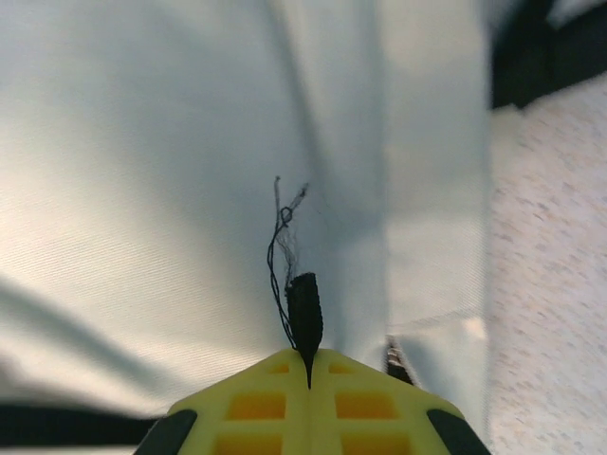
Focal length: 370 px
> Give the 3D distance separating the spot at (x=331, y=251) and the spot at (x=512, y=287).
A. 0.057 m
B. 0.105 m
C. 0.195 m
B
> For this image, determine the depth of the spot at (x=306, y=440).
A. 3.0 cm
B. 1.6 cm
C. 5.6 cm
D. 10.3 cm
C
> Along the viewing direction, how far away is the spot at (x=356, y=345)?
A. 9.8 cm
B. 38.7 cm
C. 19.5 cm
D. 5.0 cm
C
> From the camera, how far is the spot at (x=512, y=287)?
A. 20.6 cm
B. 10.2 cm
A
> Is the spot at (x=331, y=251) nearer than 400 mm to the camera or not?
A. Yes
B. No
A
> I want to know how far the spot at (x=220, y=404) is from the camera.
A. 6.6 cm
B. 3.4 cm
A
